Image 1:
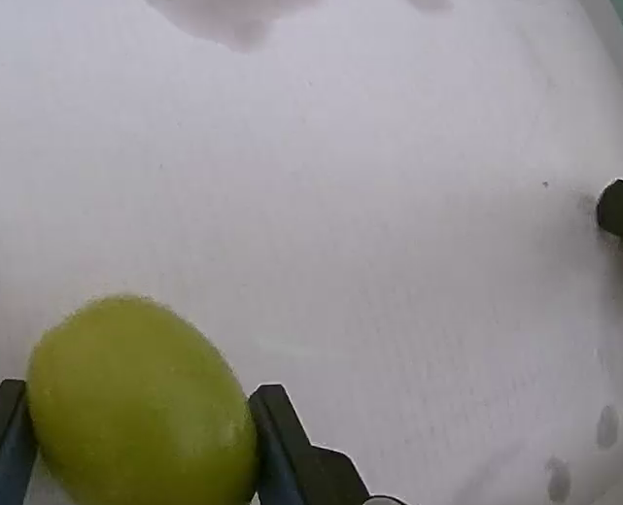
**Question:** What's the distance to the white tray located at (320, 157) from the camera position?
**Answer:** 16.1 cm

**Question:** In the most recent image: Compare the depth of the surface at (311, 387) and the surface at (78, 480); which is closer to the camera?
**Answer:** the surface at (78, 480)

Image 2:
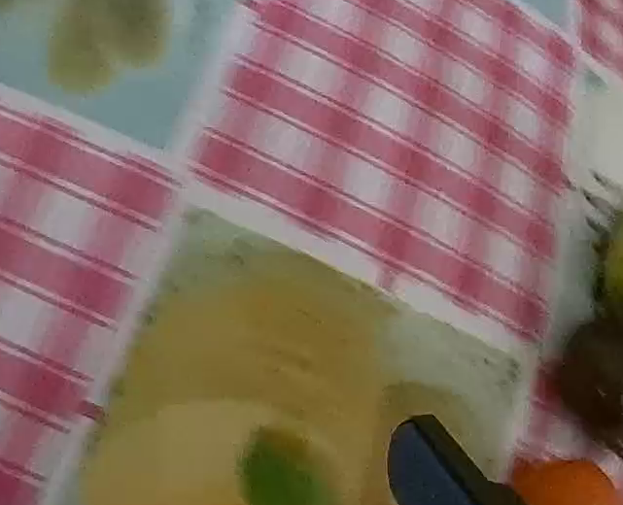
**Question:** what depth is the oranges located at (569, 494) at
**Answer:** 14.3 cm

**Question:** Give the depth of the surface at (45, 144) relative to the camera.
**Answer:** 13.6 cm

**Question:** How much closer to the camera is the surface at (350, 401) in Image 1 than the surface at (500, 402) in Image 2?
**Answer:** 2.3 cm

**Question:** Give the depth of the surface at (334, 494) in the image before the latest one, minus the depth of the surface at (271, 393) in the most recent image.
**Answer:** -5.9 cm

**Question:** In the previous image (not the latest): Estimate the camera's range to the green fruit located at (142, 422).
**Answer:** 8.7 cm

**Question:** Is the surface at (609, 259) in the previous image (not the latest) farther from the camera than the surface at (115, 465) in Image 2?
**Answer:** yep

